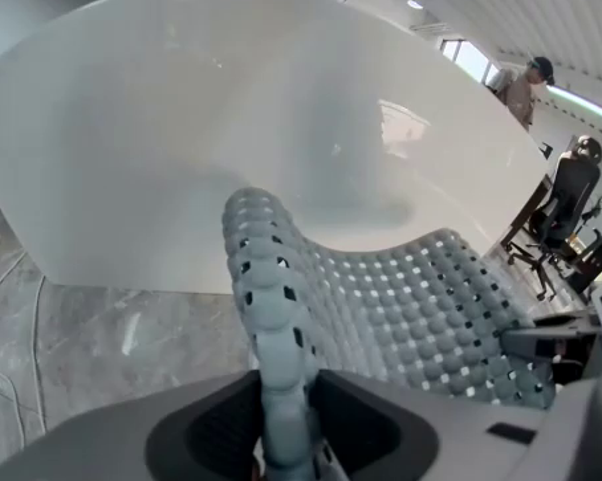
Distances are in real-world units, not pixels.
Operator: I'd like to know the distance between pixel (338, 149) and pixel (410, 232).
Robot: 26.3 centimeters
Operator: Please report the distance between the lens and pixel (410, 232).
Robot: 43.6 centimeters
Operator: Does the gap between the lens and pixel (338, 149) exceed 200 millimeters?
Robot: yes
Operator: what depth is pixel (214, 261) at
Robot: 40.4 centimeters
